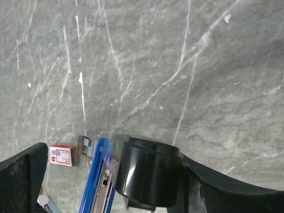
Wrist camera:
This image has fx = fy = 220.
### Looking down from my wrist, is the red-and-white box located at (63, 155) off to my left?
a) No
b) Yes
b

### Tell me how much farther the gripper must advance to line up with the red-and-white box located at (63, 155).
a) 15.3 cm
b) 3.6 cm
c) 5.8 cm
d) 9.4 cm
a

